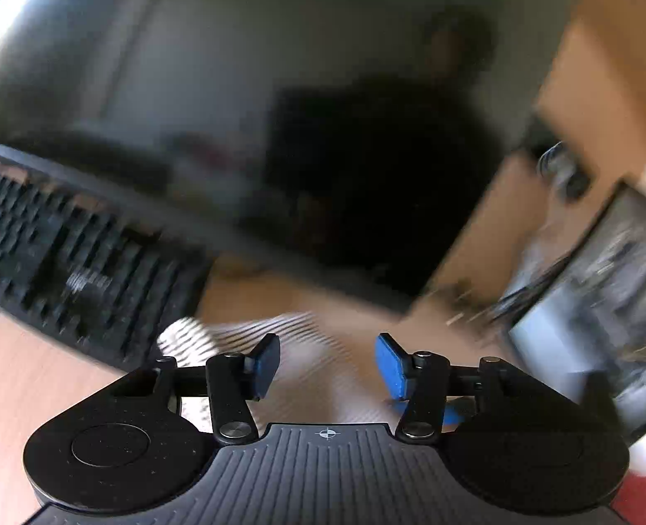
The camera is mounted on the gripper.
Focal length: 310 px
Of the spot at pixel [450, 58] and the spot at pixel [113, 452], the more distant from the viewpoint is the spot at pixel [450, 58].
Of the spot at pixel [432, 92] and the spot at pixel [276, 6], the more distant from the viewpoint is the spot at pixel [432, 92].
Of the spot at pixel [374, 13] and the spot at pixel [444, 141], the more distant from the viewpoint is the spot at pixel [444, 141].
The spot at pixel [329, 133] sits 20.3 cm from the camera.
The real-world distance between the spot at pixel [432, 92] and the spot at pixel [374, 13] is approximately 7.3 cm.
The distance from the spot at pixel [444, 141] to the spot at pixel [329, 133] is 8.8 cm.
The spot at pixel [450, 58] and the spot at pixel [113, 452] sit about 26.9 cm from each other.
